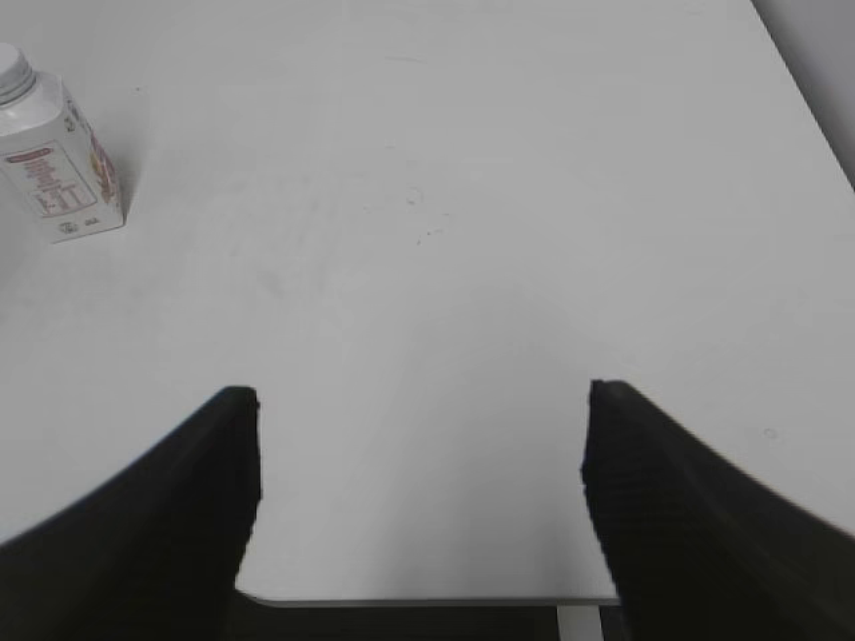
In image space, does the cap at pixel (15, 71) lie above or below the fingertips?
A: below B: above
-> B
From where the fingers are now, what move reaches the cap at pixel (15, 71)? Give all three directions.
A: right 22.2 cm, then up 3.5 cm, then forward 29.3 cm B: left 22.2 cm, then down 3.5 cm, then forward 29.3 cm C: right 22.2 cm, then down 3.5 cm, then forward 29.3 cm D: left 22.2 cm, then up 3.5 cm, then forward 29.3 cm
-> D
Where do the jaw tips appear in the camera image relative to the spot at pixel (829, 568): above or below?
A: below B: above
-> B
